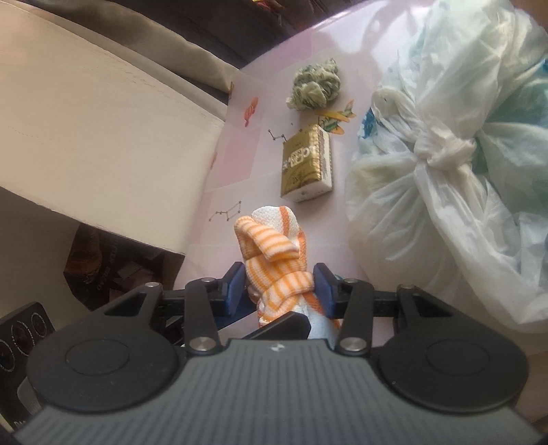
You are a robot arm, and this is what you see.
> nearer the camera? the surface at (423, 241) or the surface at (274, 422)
The surface at (274, 422)
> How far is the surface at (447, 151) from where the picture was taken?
Approximately 10.0 centimeters
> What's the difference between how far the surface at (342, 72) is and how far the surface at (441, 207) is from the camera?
Approximately 19.9 centimeters
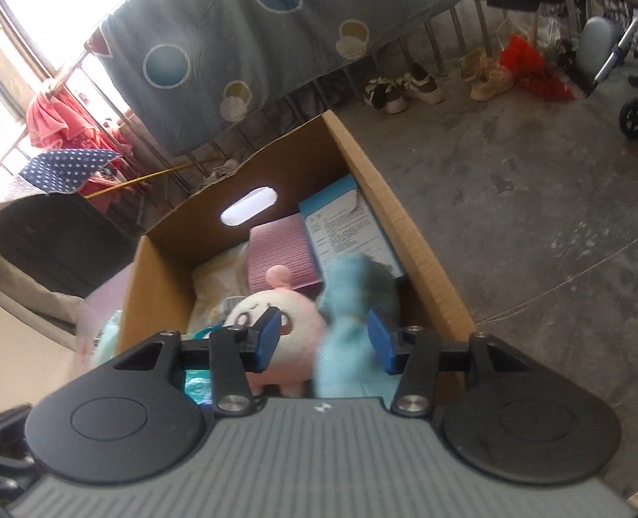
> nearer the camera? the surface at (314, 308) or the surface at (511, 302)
The surface at (314, 308)
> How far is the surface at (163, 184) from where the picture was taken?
Approximately 145.3 centimeters
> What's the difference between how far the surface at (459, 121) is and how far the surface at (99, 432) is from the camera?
Approximately 89.4 centimeters
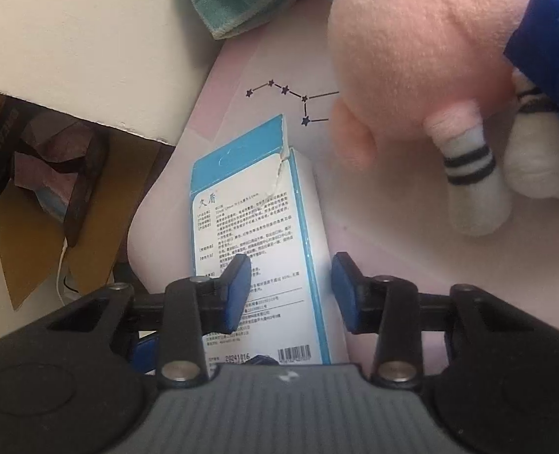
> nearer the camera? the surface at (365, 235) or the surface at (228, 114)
The surface at (365, 235)
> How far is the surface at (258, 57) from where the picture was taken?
Approximately 23.0 centimeters
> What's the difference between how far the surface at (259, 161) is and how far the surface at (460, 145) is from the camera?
Approximately 5.7 centimeters
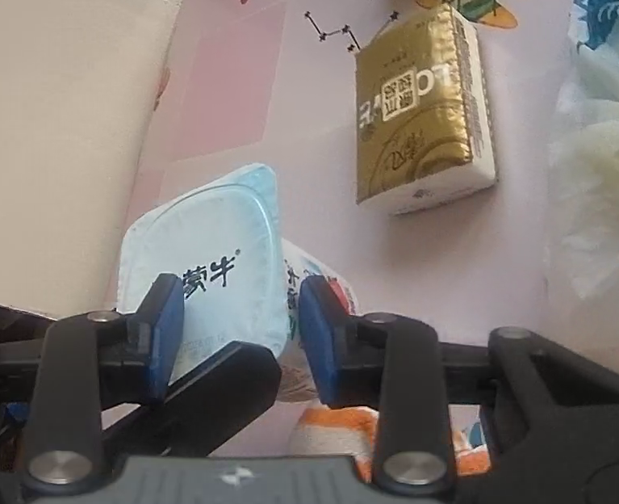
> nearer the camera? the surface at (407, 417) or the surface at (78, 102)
The surface at (407, 417)
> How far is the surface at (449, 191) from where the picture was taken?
Approximately 22.7 centimeters
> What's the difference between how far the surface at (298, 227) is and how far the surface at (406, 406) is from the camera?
Approximately 22.1 centimeters
